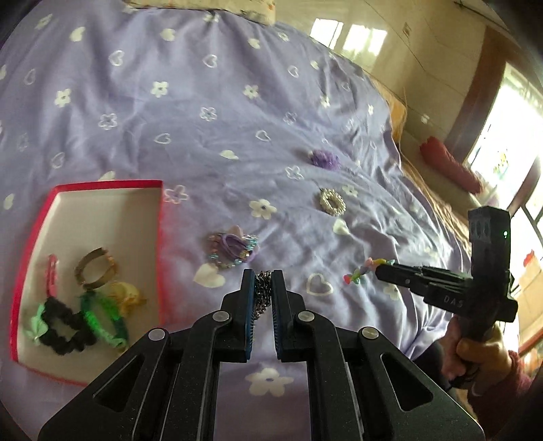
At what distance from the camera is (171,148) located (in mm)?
365

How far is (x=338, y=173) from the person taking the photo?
0.512m

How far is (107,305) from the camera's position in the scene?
0.168 meters

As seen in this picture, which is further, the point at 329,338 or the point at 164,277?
the point at 164,277

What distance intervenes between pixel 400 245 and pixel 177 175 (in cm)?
45.8

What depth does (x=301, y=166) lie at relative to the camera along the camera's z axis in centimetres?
46.4

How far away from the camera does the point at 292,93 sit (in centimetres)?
51.8

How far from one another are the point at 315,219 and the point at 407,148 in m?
1.191

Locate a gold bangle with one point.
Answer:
(95, 270)

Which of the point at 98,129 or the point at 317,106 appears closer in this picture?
the point at 98,129

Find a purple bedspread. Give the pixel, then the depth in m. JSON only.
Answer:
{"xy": [210, 88], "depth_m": 0.440}

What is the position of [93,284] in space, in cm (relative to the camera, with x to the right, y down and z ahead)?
(-18.7, 6.8, 17.0)

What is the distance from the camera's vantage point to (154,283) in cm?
21.4

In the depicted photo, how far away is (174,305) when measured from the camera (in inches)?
7.98

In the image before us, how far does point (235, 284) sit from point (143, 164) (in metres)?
0.277

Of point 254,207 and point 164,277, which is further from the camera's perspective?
point 254,207

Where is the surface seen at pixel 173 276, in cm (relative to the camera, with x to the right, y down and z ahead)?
(-10.4, 6.4, 22.6)

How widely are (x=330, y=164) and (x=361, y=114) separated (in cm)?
36.3

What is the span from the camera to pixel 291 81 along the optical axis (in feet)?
1.650

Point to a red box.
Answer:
[155, 237]
